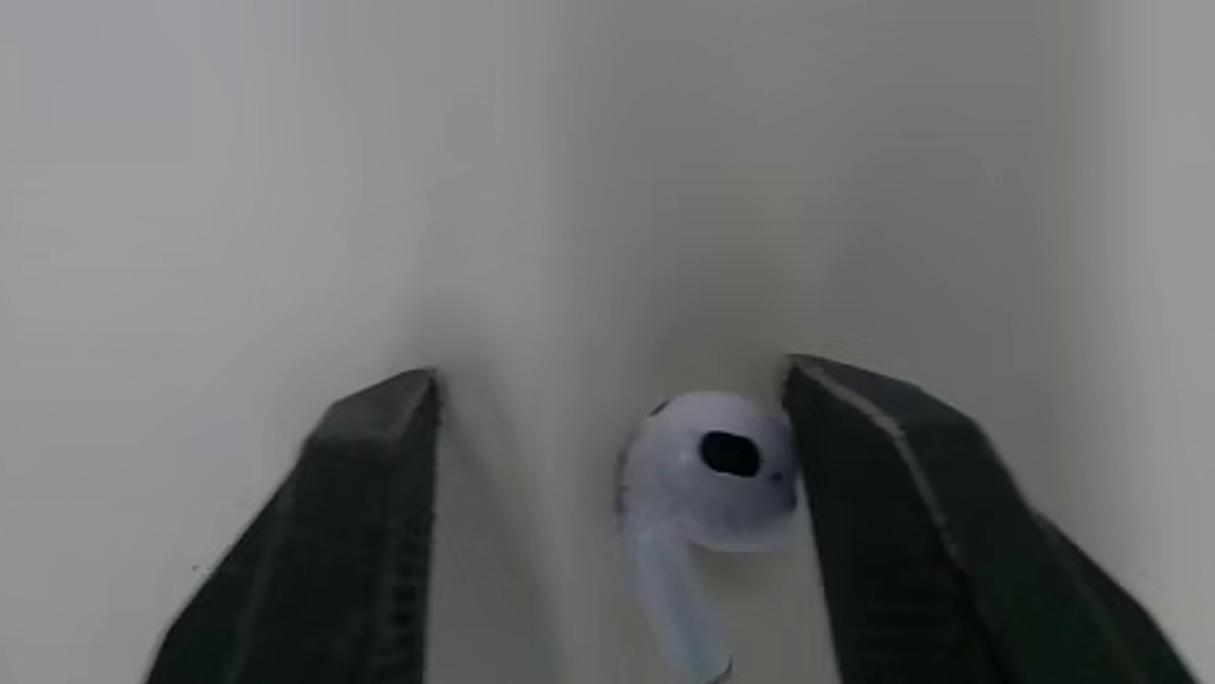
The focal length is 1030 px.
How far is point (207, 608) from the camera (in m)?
0.067
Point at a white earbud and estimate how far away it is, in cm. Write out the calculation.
Pixel: (706, 476)
Edges: (650, 624), (747, 399)
Span in the image = sqrt((747 - 650)^2 + (624 - 399)^2) = 245 px
Actual span ≈ 2.4 cm
Distance from the camera = focal length * actual span / span in the image = 1030 * 2.4 / 245 = 10.1 cm
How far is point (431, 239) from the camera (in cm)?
9.9
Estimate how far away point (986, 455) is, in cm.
7.3
